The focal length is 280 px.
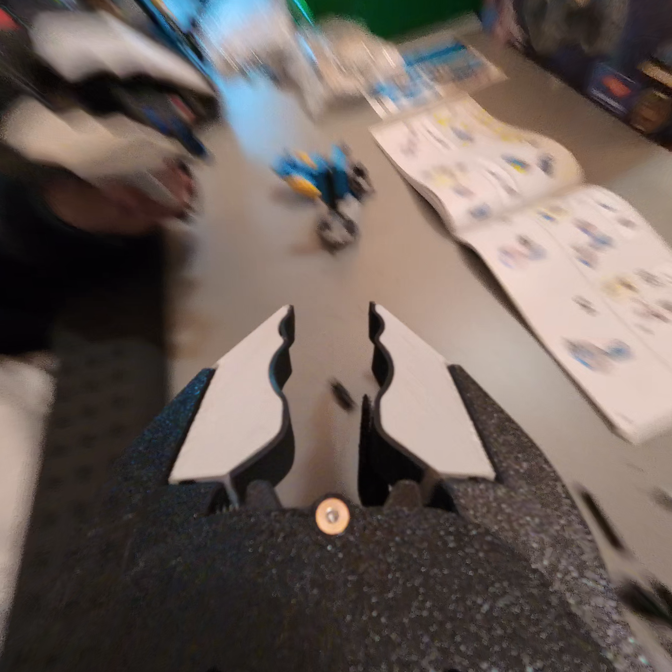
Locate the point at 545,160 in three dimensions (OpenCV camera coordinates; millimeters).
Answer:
(190, -160, 256)

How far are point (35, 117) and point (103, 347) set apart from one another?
15.6 cm

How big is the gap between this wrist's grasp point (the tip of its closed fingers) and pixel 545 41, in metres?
0.453

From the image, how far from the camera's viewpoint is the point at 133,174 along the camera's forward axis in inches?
5.45

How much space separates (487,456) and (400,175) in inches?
12.34

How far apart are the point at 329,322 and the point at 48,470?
22.4 centimetres

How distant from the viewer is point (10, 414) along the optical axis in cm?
22.3

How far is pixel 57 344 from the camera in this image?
242mm

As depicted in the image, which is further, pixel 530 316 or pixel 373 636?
pixel 530 316

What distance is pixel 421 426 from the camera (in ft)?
0.239

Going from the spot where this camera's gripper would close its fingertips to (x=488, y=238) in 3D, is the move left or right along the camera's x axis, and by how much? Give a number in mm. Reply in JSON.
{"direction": "right", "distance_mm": 130}

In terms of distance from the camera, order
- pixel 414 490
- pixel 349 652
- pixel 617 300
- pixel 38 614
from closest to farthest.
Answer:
pixel 349 652
pixel 414 490
pixel 38 614
pixel 617 300

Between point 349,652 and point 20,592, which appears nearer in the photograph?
point 349,652

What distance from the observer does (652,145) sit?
273mm

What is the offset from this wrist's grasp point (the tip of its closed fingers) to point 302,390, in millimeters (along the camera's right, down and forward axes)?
(-25, 57, 64)

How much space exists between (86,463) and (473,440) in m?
0.249

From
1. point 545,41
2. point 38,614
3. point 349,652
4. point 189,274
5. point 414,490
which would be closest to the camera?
point 349,652

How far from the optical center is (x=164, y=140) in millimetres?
127

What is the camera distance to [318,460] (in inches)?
7.62

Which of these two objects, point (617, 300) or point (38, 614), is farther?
point (617, 300)

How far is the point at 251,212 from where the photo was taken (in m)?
0.310

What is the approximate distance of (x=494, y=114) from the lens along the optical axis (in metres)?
0.325

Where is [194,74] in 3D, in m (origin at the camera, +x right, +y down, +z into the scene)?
(-0.065, -0.120, 0.130)

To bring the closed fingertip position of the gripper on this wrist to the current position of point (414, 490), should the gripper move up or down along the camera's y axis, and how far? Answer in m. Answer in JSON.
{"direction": "down", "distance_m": 0.047}

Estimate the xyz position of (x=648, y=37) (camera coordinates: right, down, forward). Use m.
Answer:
(0.275, -0.263, 0.248)

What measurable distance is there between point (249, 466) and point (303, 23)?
0.584 m

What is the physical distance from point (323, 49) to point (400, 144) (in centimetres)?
16.6
